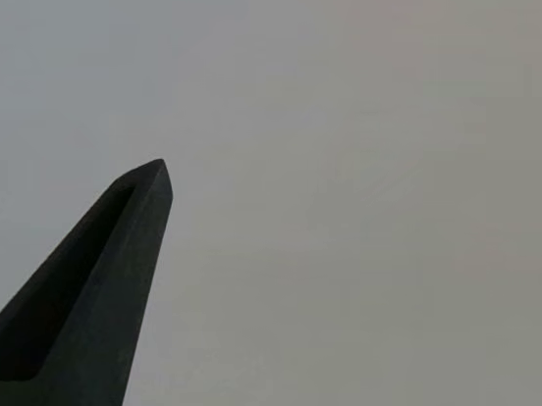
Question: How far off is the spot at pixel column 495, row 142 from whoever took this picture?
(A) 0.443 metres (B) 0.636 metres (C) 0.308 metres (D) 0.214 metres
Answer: C

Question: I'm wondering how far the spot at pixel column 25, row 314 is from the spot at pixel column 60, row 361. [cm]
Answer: 1.1 centimetres

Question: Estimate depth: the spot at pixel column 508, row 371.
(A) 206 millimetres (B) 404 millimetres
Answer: A

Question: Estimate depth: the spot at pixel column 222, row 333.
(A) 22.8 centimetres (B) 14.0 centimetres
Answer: A

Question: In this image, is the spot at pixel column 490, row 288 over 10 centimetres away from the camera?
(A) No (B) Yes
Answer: B

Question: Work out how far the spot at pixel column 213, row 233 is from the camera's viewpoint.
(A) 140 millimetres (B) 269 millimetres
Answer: B

